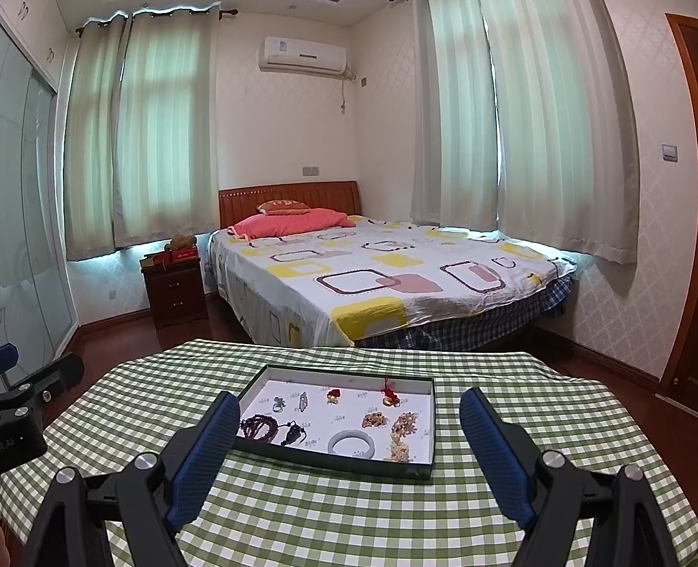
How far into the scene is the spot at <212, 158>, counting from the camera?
2.28 m
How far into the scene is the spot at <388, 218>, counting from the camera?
2.87 m
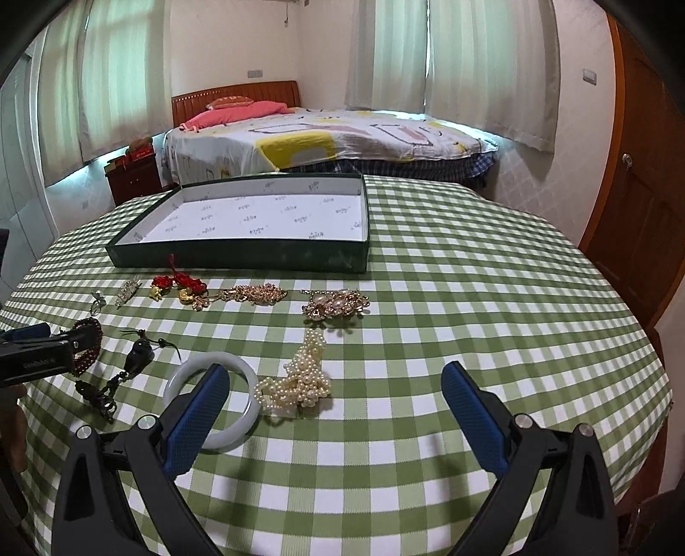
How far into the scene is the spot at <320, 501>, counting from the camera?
0.10 m
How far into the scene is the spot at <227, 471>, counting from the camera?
0.11 m
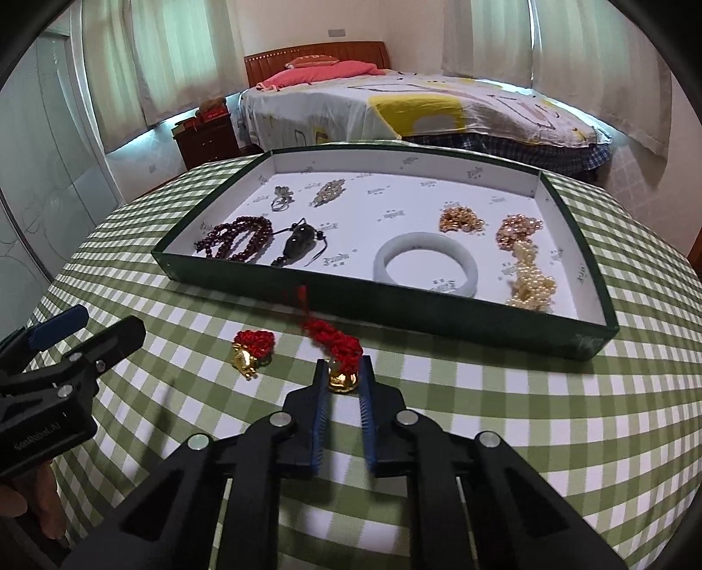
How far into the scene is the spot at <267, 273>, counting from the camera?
0.14 m
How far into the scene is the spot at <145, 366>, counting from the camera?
0.15 m
